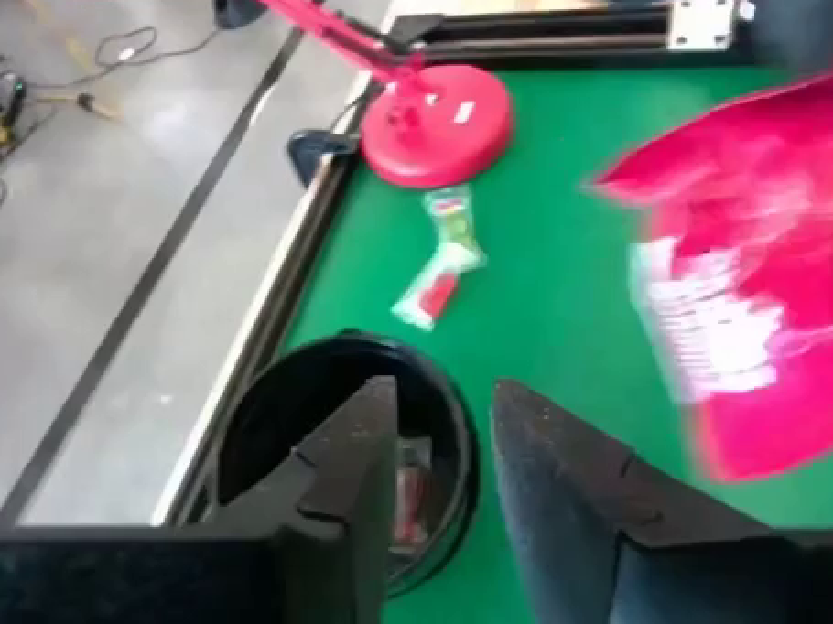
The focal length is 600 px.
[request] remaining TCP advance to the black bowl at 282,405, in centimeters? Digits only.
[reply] 23.7
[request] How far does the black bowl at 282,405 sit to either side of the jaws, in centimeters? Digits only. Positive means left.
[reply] +8.2
